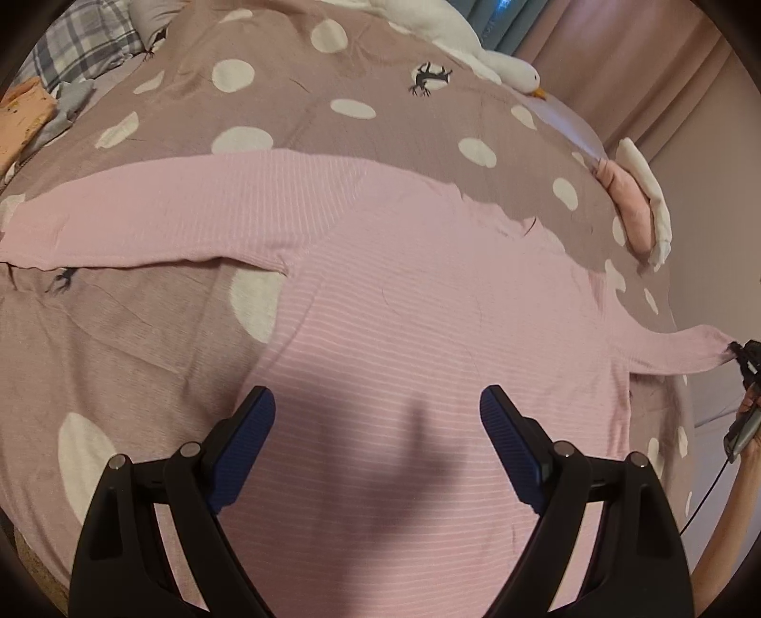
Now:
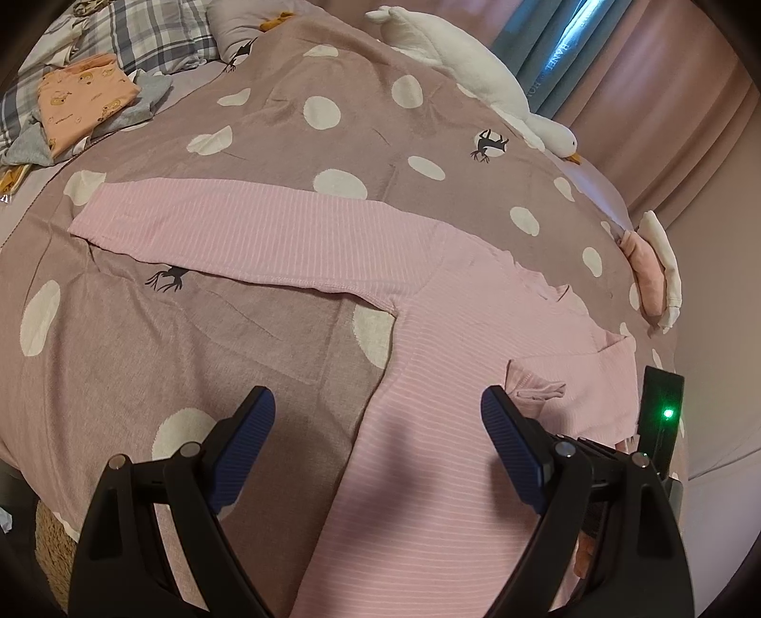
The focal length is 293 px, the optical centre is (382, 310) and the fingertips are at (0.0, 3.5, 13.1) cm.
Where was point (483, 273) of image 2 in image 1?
[417, 209]
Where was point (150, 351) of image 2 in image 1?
[48, 359]
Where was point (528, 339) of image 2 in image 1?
[484, 284]
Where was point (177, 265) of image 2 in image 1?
[71, 265]
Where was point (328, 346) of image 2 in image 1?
[201, 324]
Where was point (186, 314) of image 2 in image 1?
[69, 314]
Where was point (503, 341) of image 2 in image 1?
[447, 290]
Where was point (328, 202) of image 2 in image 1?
[221, 161]
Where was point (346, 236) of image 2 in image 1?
[235, 193]
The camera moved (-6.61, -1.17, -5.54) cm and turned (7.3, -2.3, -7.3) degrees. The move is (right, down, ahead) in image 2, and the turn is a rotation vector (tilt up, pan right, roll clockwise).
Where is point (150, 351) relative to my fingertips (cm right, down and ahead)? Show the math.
Match in image 1: (48, 359)
Lens distortion: too large to triangulate
Depth: about 15.0 cm
Right of the camera: about -15.6 cm
Down from the camera: about 2.7 cm
Offset = (right, down, depth) - fingertips = (-15.6, 2.7, 15.0) - (0.0, 3.5, 13.1) = (-15.6, -0.8, 1.9) cm
Would the fingertips close on that exact spot? no
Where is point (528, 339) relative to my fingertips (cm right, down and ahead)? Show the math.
Match in image 1: (484, 284)
Lens distortion: too large to triangulate
Depth: about 30.0 cm
Right of the camera: about 16.5 cm
Down from the camera: about 3.2 cm
Offset = (right, down, depth) - fingertips = (16.5, 3.2, 30.0) - (0.0, 3.5, 13.1) = (16.5, -0.3, 16.9) cm
Would the fingertips close on that exact spot? no
